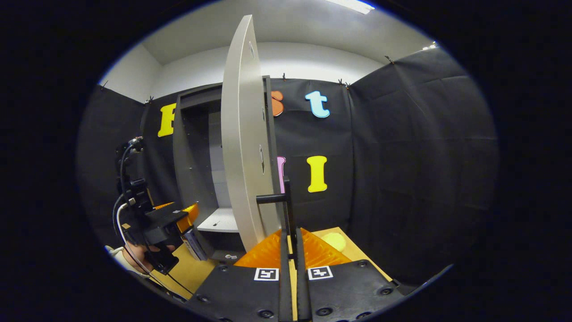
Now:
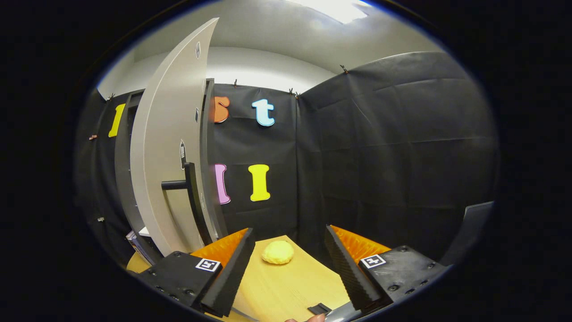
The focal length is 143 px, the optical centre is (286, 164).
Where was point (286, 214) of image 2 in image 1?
[340, 205]
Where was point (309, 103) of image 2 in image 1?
[361, 93]
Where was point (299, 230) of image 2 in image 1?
[351, 221]
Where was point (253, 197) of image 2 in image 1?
[310, 189]
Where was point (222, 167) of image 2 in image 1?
[282, 159]
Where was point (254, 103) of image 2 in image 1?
[307, 96]
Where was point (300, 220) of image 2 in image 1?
[353, 212]
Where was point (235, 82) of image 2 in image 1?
[283, 76]
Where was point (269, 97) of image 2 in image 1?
[320, 89]
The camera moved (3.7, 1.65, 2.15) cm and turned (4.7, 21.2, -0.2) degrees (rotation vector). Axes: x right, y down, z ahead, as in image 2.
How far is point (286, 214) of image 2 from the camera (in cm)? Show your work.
In image 1: (340, 205)
Lens distortion: too large to triangulate
Depth by eye ~ 110.4 cm
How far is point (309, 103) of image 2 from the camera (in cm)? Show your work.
In image 1: (361, 93)
Lens distortion: too large to triangulate
Depth by eye ~ 103.1 cm
